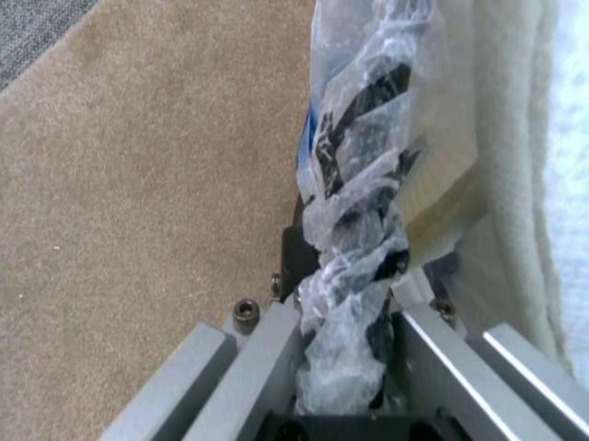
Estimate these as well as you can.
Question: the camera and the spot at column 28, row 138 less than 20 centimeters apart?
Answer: Nope.

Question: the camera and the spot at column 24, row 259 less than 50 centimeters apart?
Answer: Yep.

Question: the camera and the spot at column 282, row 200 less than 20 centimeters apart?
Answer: Nope.

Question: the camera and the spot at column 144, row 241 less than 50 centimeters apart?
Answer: Yep.

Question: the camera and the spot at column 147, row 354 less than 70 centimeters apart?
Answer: Yep.

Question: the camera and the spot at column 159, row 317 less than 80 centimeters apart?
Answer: Yep.

